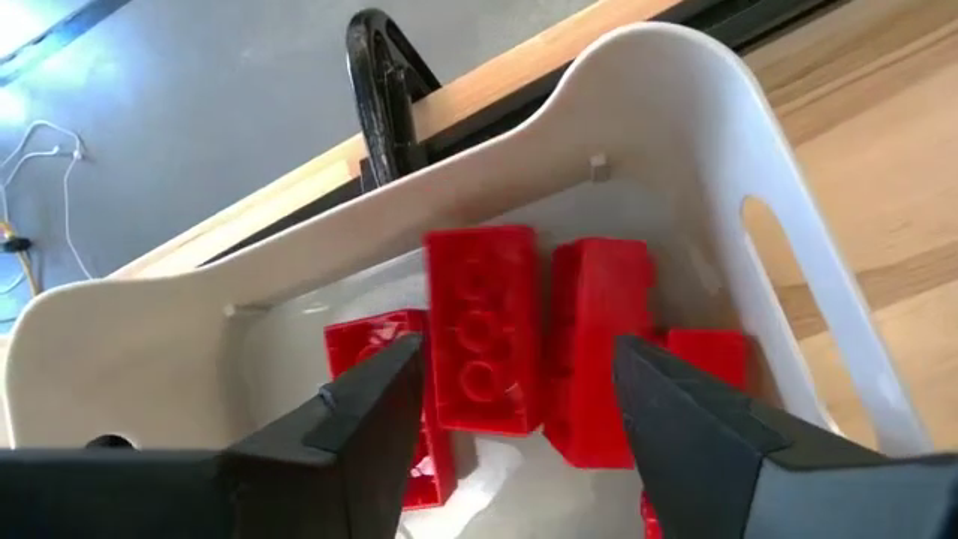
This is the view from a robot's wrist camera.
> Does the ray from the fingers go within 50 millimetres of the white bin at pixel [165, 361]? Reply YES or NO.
NO.
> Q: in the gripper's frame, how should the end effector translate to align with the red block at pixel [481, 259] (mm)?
Left: 11 millimetres; up: 6 millimetres.
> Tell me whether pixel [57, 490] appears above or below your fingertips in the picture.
Below.
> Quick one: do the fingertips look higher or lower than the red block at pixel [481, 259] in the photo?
Lower.
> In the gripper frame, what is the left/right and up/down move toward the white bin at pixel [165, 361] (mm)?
Left: 122 millimetres; down: 32 millimetres.
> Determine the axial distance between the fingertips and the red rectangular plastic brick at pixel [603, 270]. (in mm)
Around 39 millimetres.
